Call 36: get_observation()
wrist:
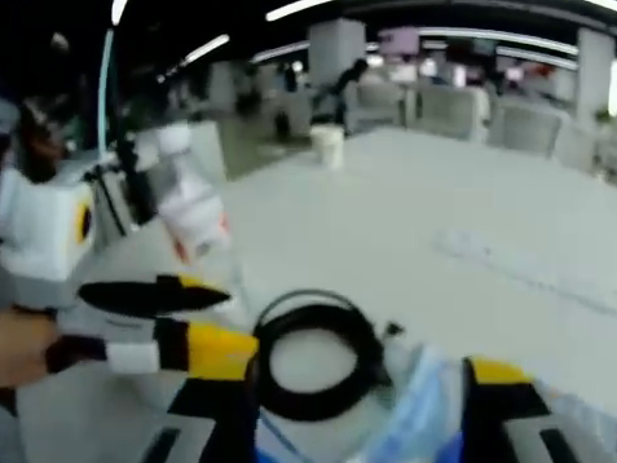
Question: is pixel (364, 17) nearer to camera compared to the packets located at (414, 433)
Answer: No.

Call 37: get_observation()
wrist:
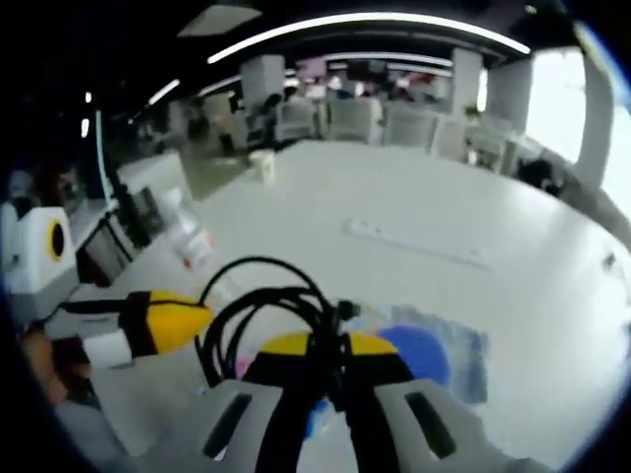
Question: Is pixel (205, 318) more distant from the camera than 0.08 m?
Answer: Yes.

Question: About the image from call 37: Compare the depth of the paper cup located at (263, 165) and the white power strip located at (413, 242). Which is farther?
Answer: The paper cup.

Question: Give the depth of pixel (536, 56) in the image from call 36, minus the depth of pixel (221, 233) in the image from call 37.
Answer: 2.57 m.

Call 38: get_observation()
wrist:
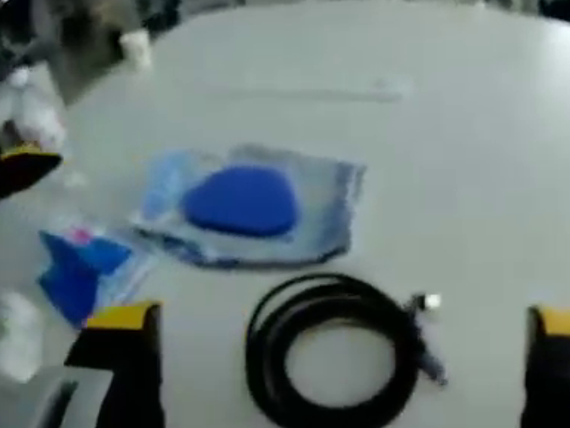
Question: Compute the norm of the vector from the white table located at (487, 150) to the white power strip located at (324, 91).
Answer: 0.23 m.

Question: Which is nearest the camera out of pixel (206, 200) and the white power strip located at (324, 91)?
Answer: Pixel (206, 200).

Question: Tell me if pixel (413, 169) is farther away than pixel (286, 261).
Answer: Yes.

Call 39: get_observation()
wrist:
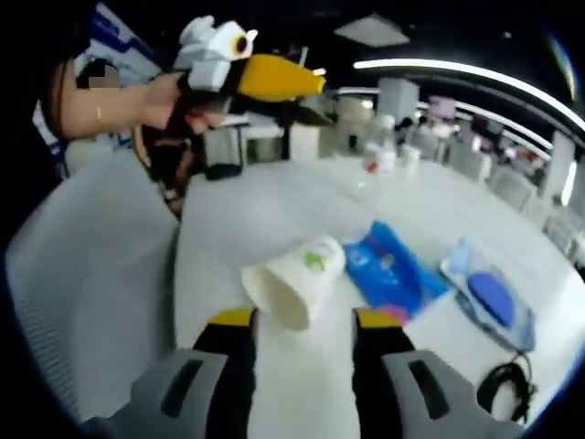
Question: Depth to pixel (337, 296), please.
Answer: 0.19 m.

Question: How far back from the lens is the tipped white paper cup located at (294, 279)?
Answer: 0.14 m.

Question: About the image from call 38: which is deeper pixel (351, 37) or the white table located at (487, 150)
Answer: Pixel (351, 37).

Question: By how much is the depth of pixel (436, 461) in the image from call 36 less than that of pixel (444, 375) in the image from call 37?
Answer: 0.07 m.

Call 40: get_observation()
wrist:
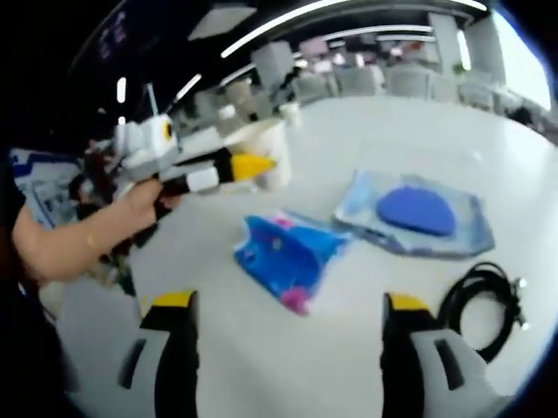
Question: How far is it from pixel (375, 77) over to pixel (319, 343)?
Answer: 2.39 m.

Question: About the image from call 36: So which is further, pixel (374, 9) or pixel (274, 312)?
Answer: Pixel (374, 9).

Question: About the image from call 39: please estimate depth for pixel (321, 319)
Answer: 0.17 m.

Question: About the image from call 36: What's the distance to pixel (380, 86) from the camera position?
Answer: 2.39 m.

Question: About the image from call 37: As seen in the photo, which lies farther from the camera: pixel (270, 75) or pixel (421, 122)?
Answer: Pixel (270, 75).

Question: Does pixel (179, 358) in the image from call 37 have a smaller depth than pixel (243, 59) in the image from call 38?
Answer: Yes.

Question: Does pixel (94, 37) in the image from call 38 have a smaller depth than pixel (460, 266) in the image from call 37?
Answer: No.

